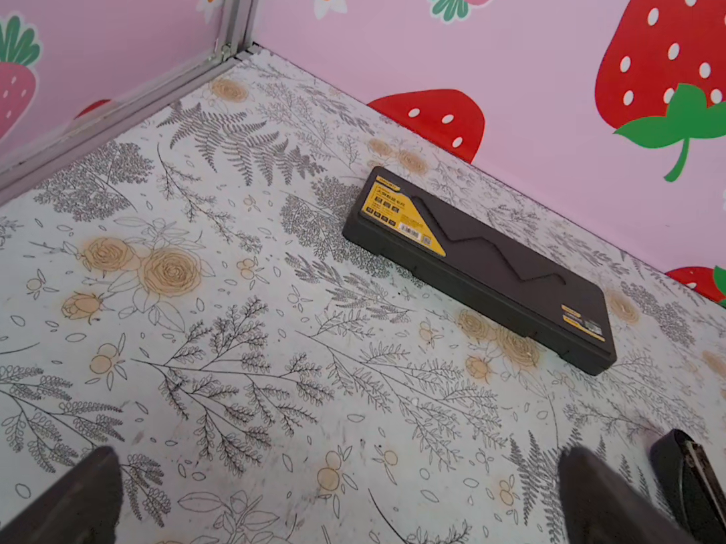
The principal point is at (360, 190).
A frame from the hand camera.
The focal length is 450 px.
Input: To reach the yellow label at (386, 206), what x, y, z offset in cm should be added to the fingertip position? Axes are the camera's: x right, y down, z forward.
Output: 3.8, -5.6, 30.2
